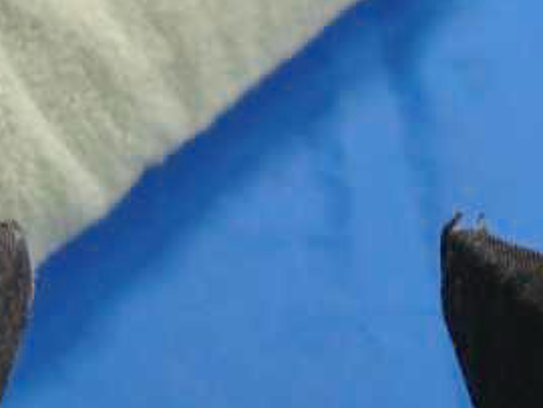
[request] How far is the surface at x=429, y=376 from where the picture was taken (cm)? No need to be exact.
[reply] Around 35 centimetres.
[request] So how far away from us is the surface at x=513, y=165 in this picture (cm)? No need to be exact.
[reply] Around 40 centimetres.
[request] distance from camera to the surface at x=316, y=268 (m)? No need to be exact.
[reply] Around 0.37 metres.
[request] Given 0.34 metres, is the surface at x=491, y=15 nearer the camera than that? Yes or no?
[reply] No.
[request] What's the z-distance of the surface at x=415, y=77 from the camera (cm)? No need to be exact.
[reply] Around 42 centimetres.
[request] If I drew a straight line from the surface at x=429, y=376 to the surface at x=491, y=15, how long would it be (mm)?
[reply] Around 147 millimetres.
